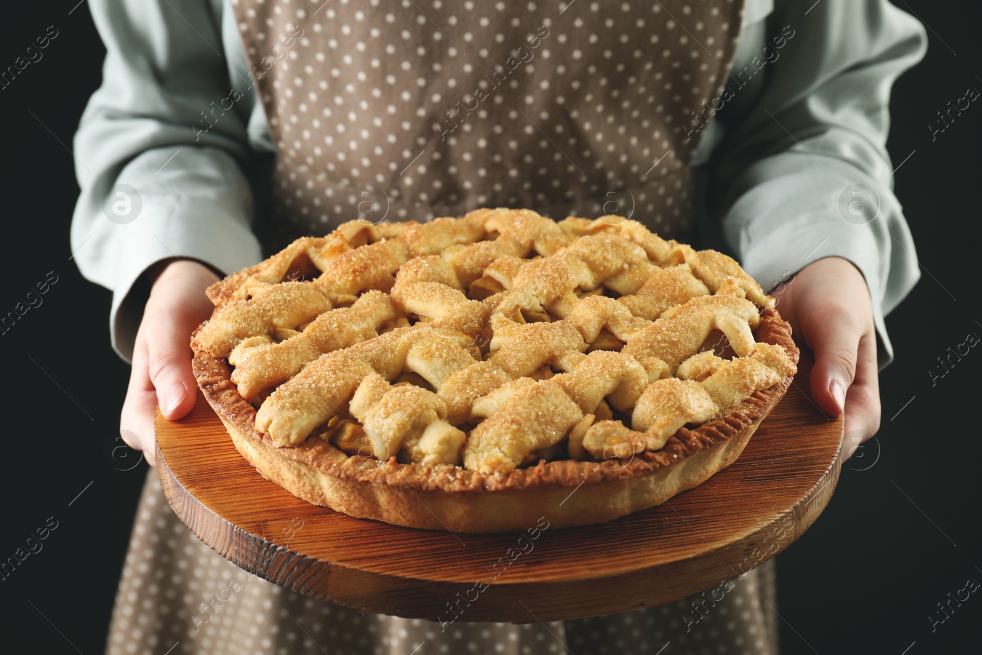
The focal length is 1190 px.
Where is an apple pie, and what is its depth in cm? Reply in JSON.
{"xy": [491, 370], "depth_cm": 51.6}
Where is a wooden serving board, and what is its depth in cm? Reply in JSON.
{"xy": [510, 561], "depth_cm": 47.6}
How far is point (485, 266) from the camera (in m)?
0.604
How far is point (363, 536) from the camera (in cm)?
49.1
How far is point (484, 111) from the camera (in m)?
0.672
